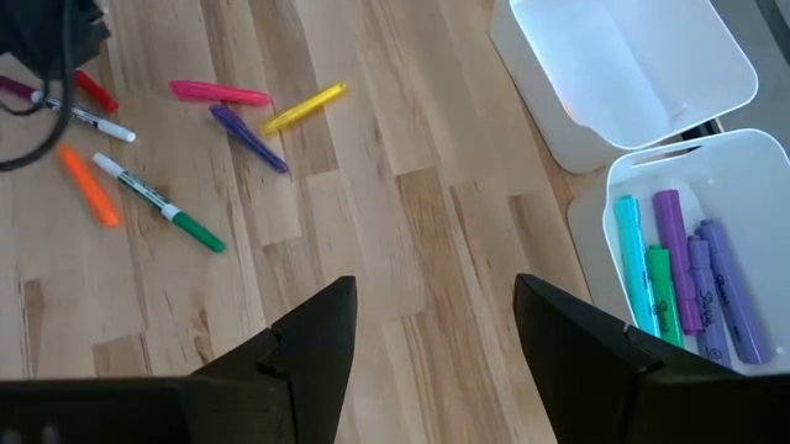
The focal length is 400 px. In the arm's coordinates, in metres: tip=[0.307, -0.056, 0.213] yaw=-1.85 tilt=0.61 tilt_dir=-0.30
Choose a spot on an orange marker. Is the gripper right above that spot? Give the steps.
Orange marker: at (91, 190)
Where the gripper would land: (410, 314)
Offset right in the image ≈ -0.262 m
Offset up in the image ≈ 0.098 m
Image right, in the arm's axes = (cos(yaw), sin(yaw)) = (cos(-1.85), sin(-1.85)) = (-0.276, -0.961)
Image up, in the arm's axes = (-sin(yaw), cos(yaw)) = (0.961, -0.276)
Move = offset right × image right + offset up × image up = -0.262 × (-0.276, -0.961) + 0.098 × (0.961, -0.276) = (0.166, 0.225) m
Target = tip + move = (0.307, -0.056) + (0.166, 0.225) = (0.473, 0.169) m
Distance to move = √(0.166² + 0.225²) = 0.280 m
Lined up (within 0.02 m)? 0.280 ≥ 0.02, so no
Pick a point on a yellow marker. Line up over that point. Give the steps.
Yellow marker: at (286, 117)
Where the gripper would land: (410, 314)
Offset right in the image ≈ -0.108 m
Offset up in the image ≈ 0.167 m
Image right, in the arm's axes = (cos(yaw), sin(yaw)) = (cos(-1.85), sin(-1.85)) = (-0.276, -0.961)
Image up, in the arm's axes = (-sin(yaw), cos(yaw)) = (0.961, -0.276)
Move = offset right × image right + offset up × image up = -0.108 × (-0.276, -0.961) + 0.167 × (0.961, -0.276) = (0.190, 0.058) m
Target = tip + move = (0.307, -0.056) + (0.190, 0.058) = (0.497, 0.002) m
Distance to move = √(0.190² + 0.058²) = 0.199 m
Lined up before the move (within 0.02 m)? 0.199 ≥ 0.02, so no
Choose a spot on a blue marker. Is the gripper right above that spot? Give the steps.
Blue marker: at (626, 205)
Where the gripper would land: (410, 314)
Offset right in the image ≈ 0.183 m
Offset up in the image ≈ 0.090 m
Image right, in the arm's axes = (cos(yaw), sin(yaw)) = (cos(-1.85), sin(-1.85)) = (-0.276, -0.961)
Image up, in the arm's axes = (-sin(yaw), cos(yaw)) = (0.961, -0.276)
Move = offset right × image right + offset up × image up = 0.183 × (-0.276, -0.961) + 0.090 × (0.961, -0.276) = (0.036, -0.201) m
Target = tip + move = (0.307, -0.056) + (0.036, -0.201) = (0.343, -0.257) m
Distance to move = √(0.036² + (-0.201)²) = 0.204 m
Lined up (within 0.02 m)? 0.204 ≥ 0.02, so no
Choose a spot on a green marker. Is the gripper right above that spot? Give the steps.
Green marker: at (170, 211)
Where the gripper would land: (410, 314)
Offset right in the image ≈ -0.197 m
Offset up in the image ≈ 0.081 m
Image right, in the arm's axes = (cos(yaw), sin(yaw)) = (cos(-1.85), sin(-1.85)) = (-0.276, -0.961)
Image up, in the arm's axes = (-sin(yaw), cos(yaw)) = (0.961, -0.276)
Move = offset right × image right + offset up × image up = -0.197 × (-0.276, -0.961) + 0.081 × (0.961, -0.276) = (0.132, 0.167) m
Target = tip + move = (0.307, -0.056) + (0.132, 0.167) = (0.439, 0.111) m
Distance to move = √(0.132² + 0.167²) = 0.213 m
Lined up (within 0.02 m)? 0.213 ≥ 0.02, so no
